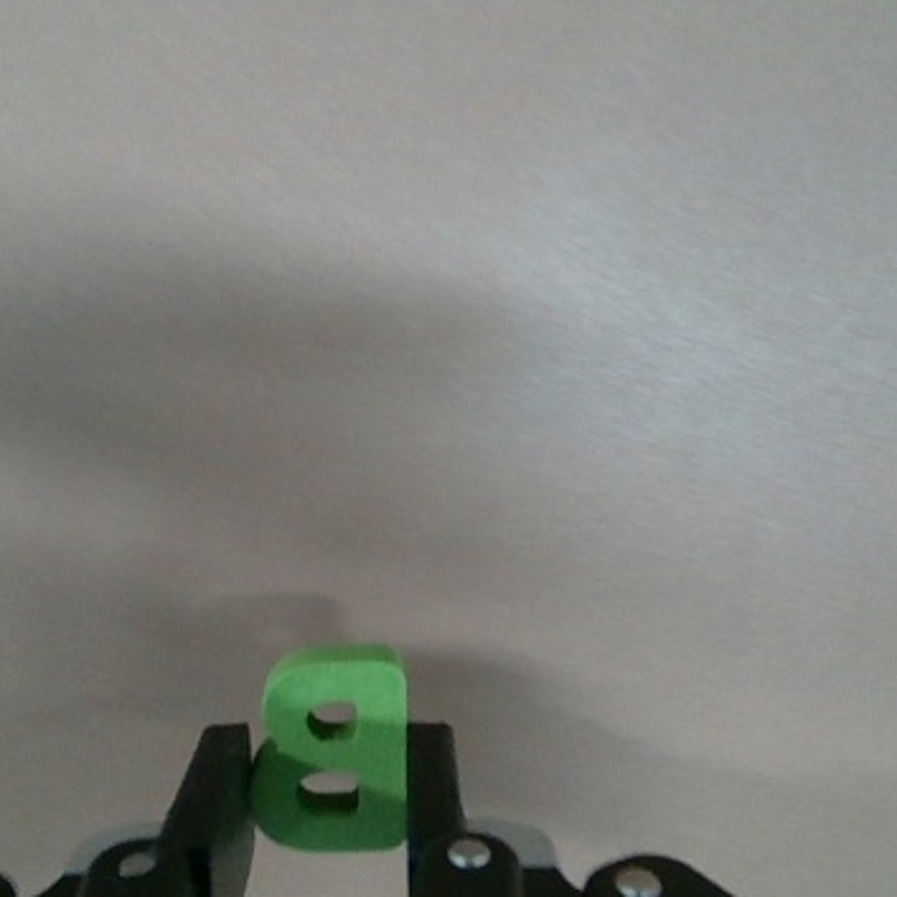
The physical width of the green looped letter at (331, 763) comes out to 2.1cm.
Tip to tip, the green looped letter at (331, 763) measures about 3.1cm.
